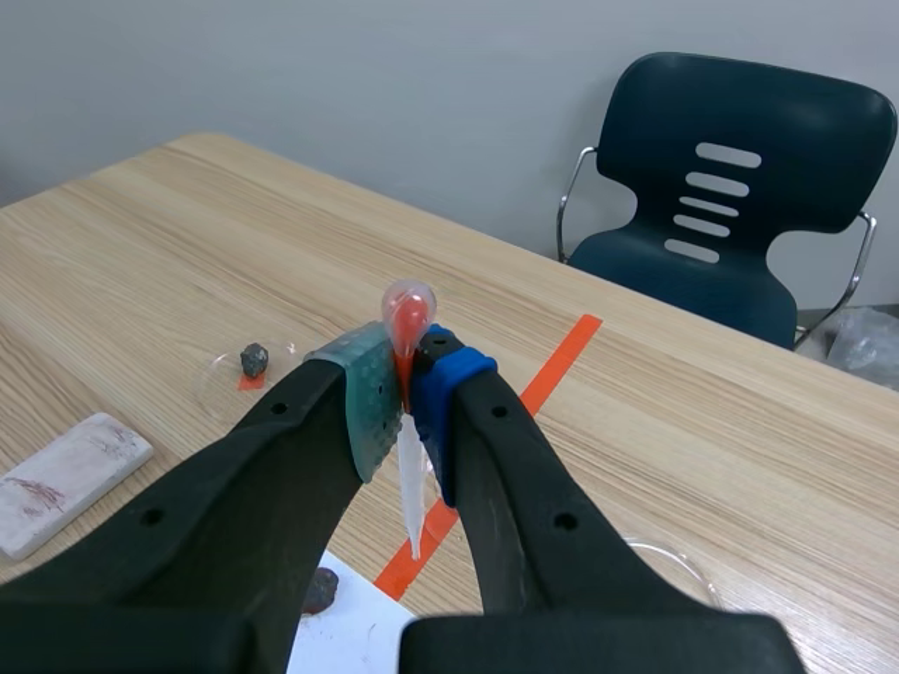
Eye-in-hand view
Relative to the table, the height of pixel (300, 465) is 28 centimeters.
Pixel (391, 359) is 27 centimeters above the table.
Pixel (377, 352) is 28 centimeters above the table.
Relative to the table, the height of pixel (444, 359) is 28 centimeters.
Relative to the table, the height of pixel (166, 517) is 30 centimeters.
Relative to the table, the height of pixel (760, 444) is 0 centimeters.
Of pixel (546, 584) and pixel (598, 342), pixel (598, 342) is lower.
